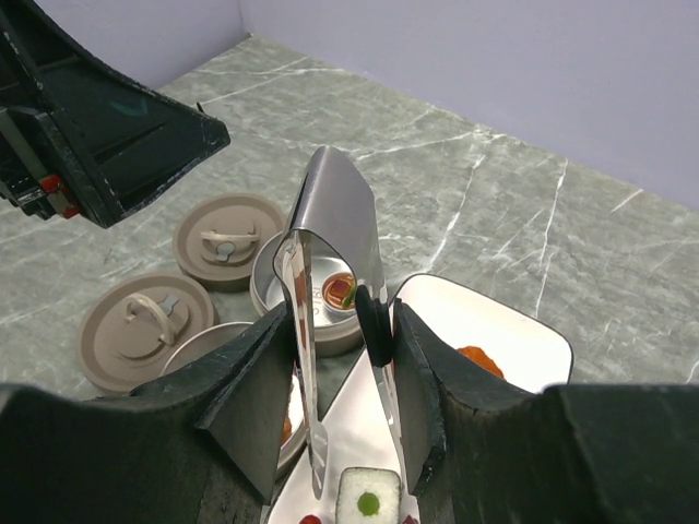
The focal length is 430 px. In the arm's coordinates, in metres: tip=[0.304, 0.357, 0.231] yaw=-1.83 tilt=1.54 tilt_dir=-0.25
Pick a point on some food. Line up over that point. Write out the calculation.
Food: at (369, 491)
Spot straight below the gripper: (342, 312)
Gap right in the image ≈ 0.013 m
Gap up in the image ≈ -0.025 m
Image right, in the arm's axes = (cos(yaw), sin(yaw)) = (cos(-1.83), sin(-1.83)) = (-0.256, -0.967)
Image up, in the arm's axes = (-sin(yaw), cos(yaw)) = (0.967, -0.256)
Move = gap right × image right + gap up × image up = 0.013 × (-0.256, -0.967) + (-0.025) × (0.967, -0.256) = (-0.028, -0.006) m
New position = tip + move = (0.304, 0.357) + (-0.028, -0.006) = (0.276, 0.351) m
Length of the move = √((-0.028)² + (-0.006)²) = 0.029 m
Lined up before moving (within 0.02 m)? 0.029 ≥ 0.02, so no
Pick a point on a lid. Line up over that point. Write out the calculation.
Lid: at (220, 237)
Spot straight below the gripper: (342, 312)
Gap right in the image ≈ -0.126 m
Gap up in the image ≈ 0.184 m
Image right, in the arm's axes = (cos(yaw), sin(yaw)) = (cos(-1.83), sin(-1.83)) = (-0.256, -0.967)
Image up, in the arm's axes = (-sin(yaw), cos(yaw)) = (0.967, -0.256)
Move = gap right × image right + gap up × image up = -0.126 × (-0.256, -0.967) + 0.184 × (0.967, -0.256) = (0.210, 0.075) m
New position = tip + move = (0.304, 0.357) + (0.210, 0.075) = (0.514, 0.432) m
Length of the move = √(0.210² + 0.075²) = 0.223 m
Lined up before moving (within 0.02 m)? 0.223 ≥ 0.02, so no
